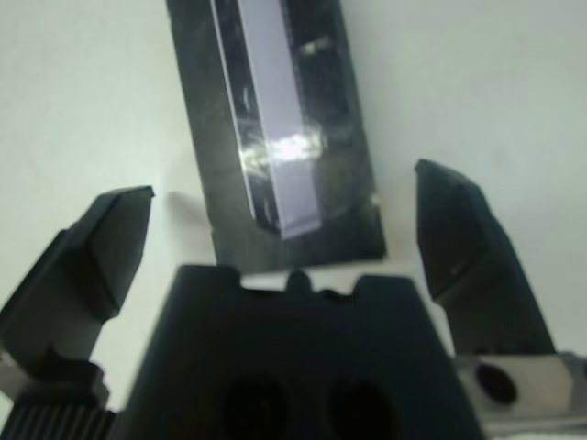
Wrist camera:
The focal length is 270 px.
Question: What's the camera's distance to pixel column 265, row 137? Use millimetres.
Answer: The depth is 84 millimeters.

Question: What depth does the camera see the lid at pixel column 275, row 137 at? Use millimetres.
Answer: The camera is 84 millimeters from the lid at pixel column 275, row 137.

Question: Not the pixel distance, the real one: how far is pixel column 265, row 137 from the lid at pixel column 275, row 137? Use millimetres.
Answer: Roughly 3 millimeters.

Question: Distance of pixel column 305, row 161 from the lens? Use millimetres.
Answer: Roughly 83 millimeters.

